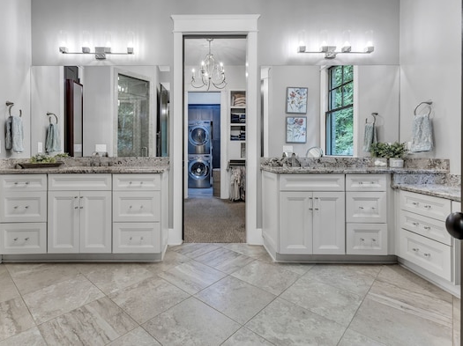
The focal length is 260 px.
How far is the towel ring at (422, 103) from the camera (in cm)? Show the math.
Endpoints: (413, 110), (431, 107)
Real size ≈ 17.8 cm
Size in the image = √((431 - 413)² + (110 - 107)²) = 18 px
Depth = focal length × real size / size in the image = 260 × 17.8 / 18 = 257.1 cm
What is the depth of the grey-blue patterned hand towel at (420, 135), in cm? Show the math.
Endpoints: (422, 114), (422, 152)
Real size ≈ 35.6 cm
Size in the image = 152 - 114 = 38 px
Depth = focal length × real size / size in the image = 260 × 35.6 / 38 = 243.6 cm
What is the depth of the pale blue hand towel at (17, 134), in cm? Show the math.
Endpoints: (17, 116), (17, 152)
Real size ≈ 36.7 cm
Size in the image = 152 - 116 = 36 px
Depth = focal length × real size / size in the image = 260 × 36.7 / 36 = 265.1 cm
